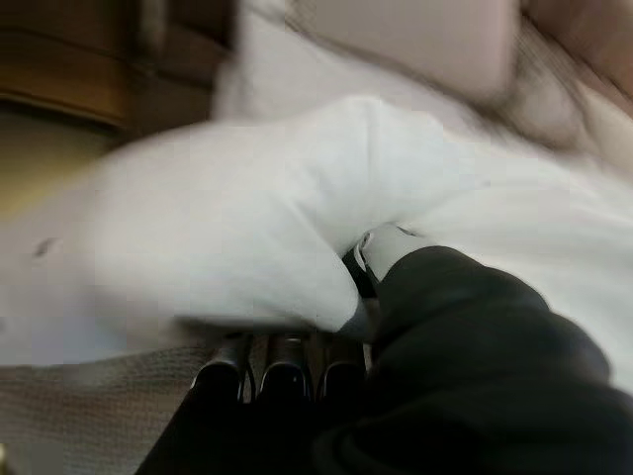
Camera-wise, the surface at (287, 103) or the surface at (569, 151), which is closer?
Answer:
That would be the surface at (287, 103).
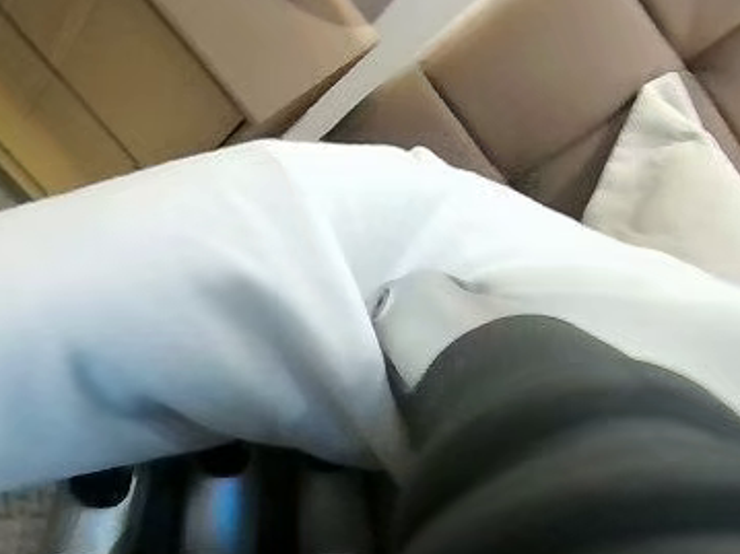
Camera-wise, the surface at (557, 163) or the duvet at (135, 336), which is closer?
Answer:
That would be the duvet at (135, 336).
